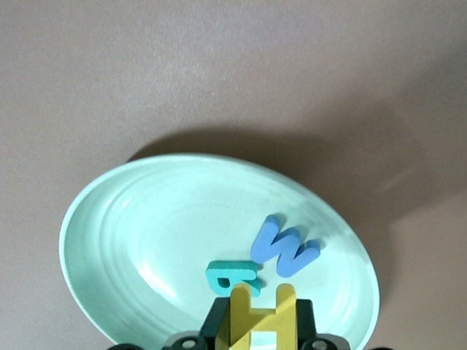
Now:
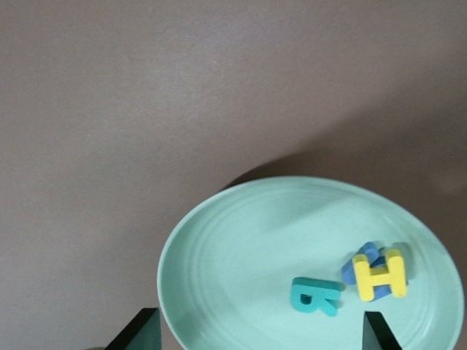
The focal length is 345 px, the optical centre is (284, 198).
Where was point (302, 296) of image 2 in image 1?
[220, 279]
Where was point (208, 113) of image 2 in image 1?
[69, 101]
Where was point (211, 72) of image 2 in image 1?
[56, 55]
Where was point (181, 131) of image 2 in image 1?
[51, 126]
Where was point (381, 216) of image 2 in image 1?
[273, 185]
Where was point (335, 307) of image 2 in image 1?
[255, 288]
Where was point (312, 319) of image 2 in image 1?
hidden
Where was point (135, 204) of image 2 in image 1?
[37, 209]
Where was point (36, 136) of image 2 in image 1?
out of view
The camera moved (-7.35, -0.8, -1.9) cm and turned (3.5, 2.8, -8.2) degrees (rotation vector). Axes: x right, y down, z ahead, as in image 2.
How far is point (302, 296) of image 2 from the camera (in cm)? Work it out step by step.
In image 1: (220, 279)
Lens distortion: small
With the camera's turn undone = (220, 279) rotated by (-3.5, -2.8, 8.2) degrees = (189, 291)
Shift in x = 189 - 302 = -113 px
Pixels from centre = 189 - 284 = -95 px
Depth = (focal length * move right - pixels from centre * move ahead) / shift = (345 * (-7.35) - (-95) * (-1.9)) / (-113) = (-2535.75 - 180.5) / (-113) = -2716.25 / (-113) = 24.0 cm
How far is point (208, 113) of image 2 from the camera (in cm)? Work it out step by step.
In image 1: (69, 101)
Lens distortion: small
With the camera's turn undone = (69, 101) rotated by (-3.5, -2.8, 8.2) degrees = (64, 90)
Shift in x = 64 - 208 = -144 px
Pixels from centre = 64 - 284 = -220 px
Depth = (focal length * move right - pixels from centre * move ahead) / shift = (345 * (-7.35) - (-220) * (-1.9)) / (-144) = (-2535.75 - 418) / (-144) = -2953.75 / (-144) = 20.5 cm
